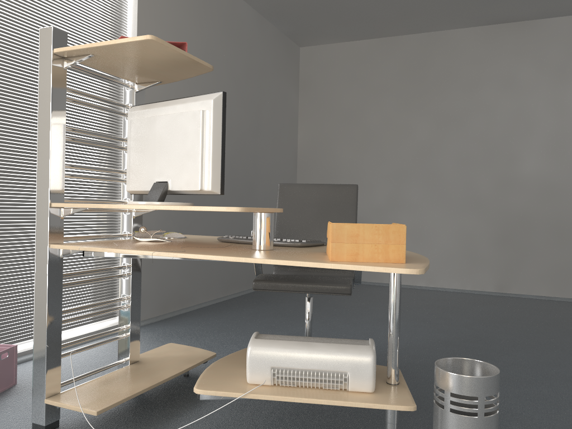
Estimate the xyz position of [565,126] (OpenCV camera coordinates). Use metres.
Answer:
(2.94, -0.92, 5.21)

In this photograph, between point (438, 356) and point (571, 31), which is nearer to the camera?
point (438, 356)

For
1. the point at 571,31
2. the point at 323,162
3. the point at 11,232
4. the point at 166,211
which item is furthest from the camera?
the point at 323,162

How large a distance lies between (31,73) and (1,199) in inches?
29.6

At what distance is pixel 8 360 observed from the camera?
7.74ft

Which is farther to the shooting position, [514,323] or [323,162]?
[323,162]

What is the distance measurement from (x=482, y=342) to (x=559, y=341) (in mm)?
572

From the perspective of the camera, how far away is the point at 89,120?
129 inches

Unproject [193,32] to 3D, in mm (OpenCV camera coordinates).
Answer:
(-787, -1548, 4218)

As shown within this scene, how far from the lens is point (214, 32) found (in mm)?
4526

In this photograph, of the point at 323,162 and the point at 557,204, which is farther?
the point at 323,162

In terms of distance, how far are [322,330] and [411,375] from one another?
103 cm

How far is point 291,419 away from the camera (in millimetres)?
2094

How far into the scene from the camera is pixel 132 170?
79.4 inches

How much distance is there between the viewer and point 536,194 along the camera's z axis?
5.32m

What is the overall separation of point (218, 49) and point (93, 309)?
2.59 m

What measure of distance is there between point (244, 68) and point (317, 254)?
3755 millimetres

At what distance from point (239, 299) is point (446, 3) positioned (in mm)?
3590

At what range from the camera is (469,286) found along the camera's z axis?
559 cm

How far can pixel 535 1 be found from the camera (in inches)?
192

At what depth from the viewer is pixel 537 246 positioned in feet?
17.4

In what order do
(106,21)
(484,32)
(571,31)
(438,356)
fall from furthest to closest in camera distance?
(484,32)
(571,31)
(106,21)
(438,356)

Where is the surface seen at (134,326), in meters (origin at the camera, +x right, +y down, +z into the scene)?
(-0.72, 0.53, 2.36)
